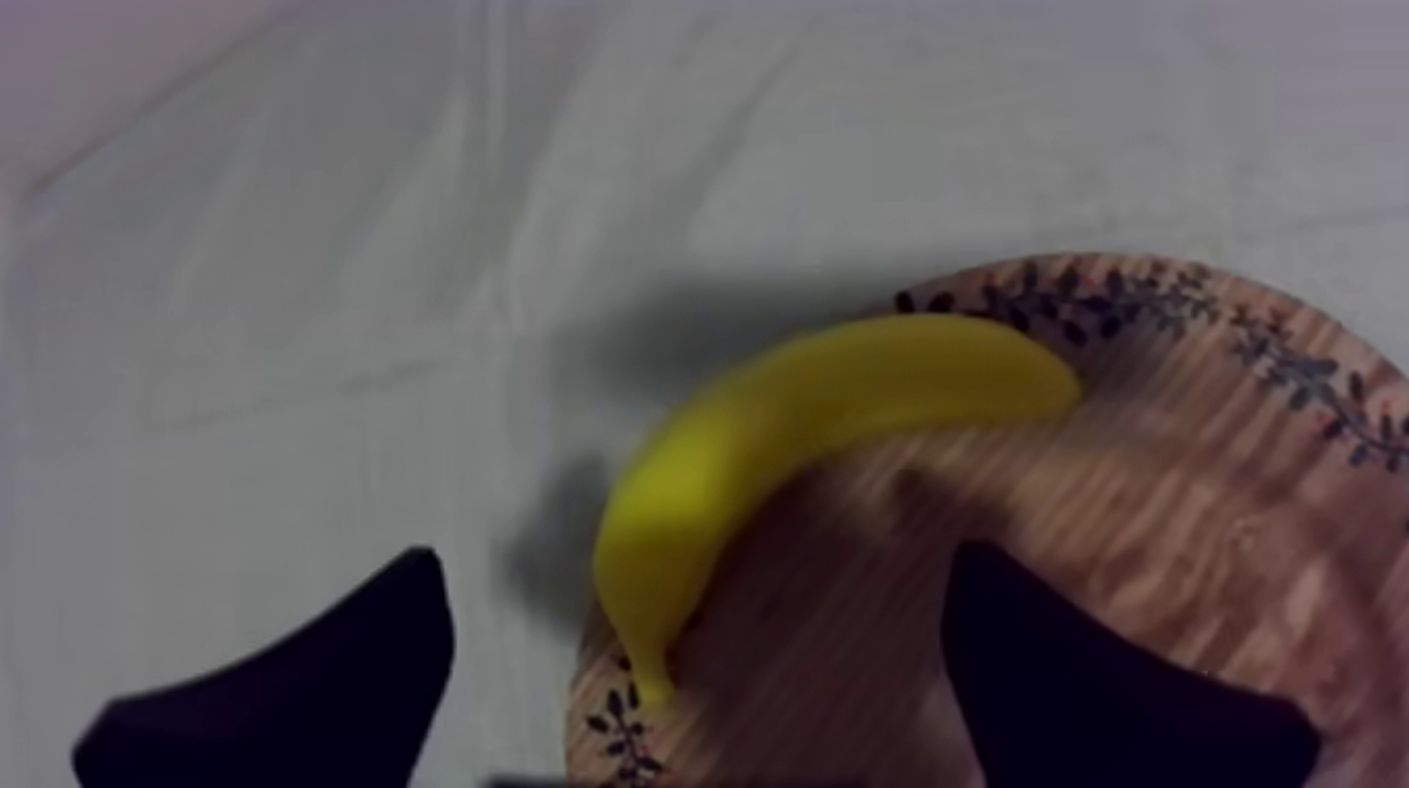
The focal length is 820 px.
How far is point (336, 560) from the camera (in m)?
0.287
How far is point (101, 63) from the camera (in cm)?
33.5
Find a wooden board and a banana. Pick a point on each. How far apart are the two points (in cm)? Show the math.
Wooden board: pixel (1200, 504), depth ≈ 20.1 cm
Banana: pixel (883, 376), depth ≈ 20.2 cm
Gap across the image ≈ 10.0 cm
Depth gap = 20.2 - 20.1 = 0.1 cm
Total distance = √(gap across the image² + depth gap²) = √(10.0² + 0.1²) = 10.0 cm
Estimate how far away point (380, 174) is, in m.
0.302
